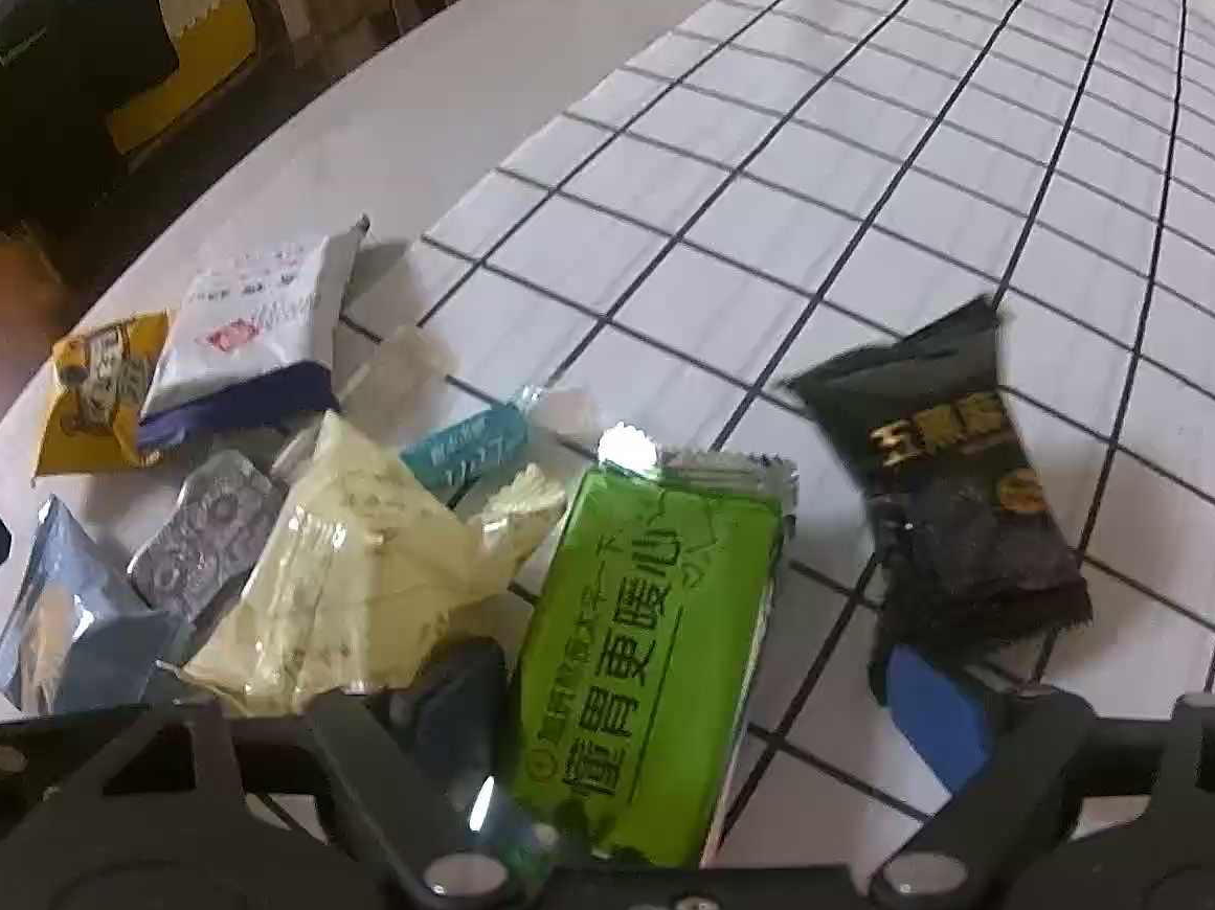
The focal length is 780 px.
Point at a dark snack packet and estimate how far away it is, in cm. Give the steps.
Pixel: (980, 567)
Opposite edges: (891, 344), (989, 644)
Span in pixels = √((989 − 891)² + (644 − 344)²) = 316 px
Physical span ≈ 6.7 cm
Depth = focal length × physical span / span in pixels = 780 × 6.7 / 316 = 16.5 cm
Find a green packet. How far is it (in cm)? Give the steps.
Pixel: (637, 656)
Opposite edges: (526, 637), (746, 691)
Span in pixels = √((746 − 526)² + (691 − 637)²) = 227 px
Physical span ≈ 4.4 cm
Depth = focal length × physical span / span in pixels = 780 × 4.4 / 227 = 15.1 cm
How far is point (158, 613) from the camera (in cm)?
14.2
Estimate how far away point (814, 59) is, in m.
0.29
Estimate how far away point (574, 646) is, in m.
0.15
